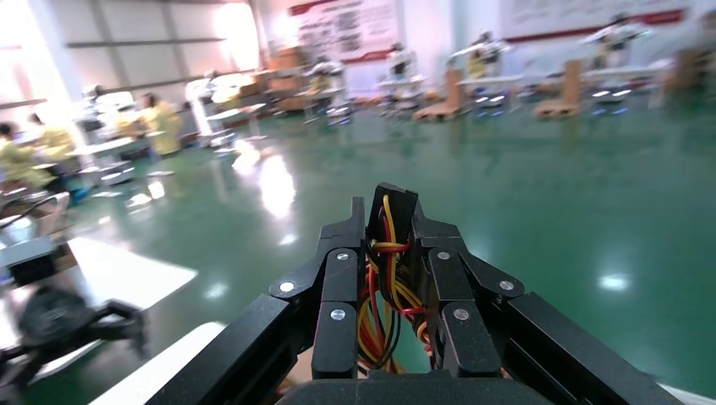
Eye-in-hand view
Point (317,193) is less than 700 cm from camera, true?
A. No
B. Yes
B

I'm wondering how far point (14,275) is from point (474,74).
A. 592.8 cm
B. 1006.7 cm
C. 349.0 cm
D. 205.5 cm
A

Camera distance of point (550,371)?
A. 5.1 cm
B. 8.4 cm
B

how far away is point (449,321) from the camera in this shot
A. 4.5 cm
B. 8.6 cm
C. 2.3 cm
B

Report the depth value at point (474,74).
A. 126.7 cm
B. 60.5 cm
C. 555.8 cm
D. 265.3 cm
C

